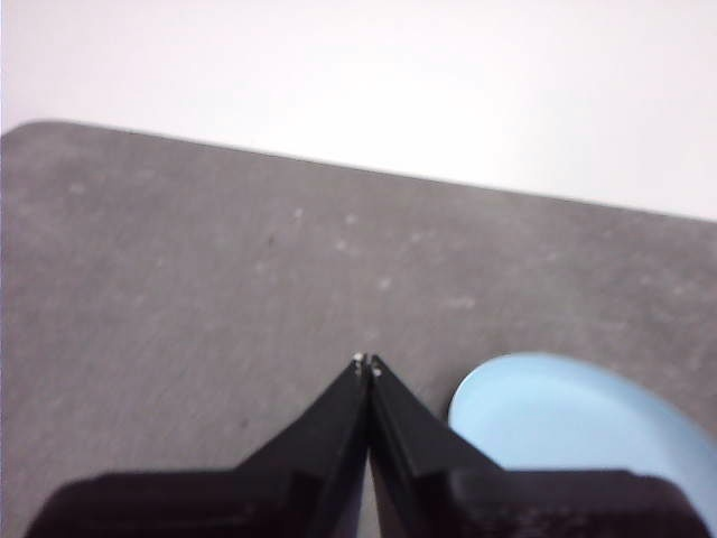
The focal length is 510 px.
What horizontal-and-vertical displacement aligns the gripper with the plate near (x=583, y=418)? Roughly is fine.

right by 17 cm and down by 17 cm

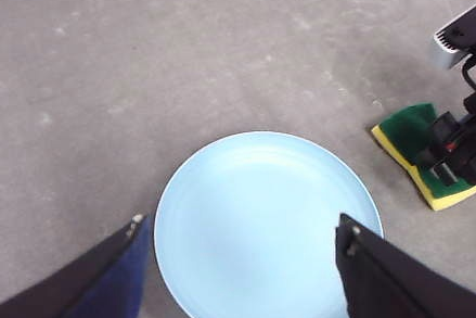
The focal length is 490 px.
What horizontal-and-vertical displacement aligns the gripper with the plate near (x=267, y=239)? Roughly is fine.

right by 2 cm and down by 18 cm

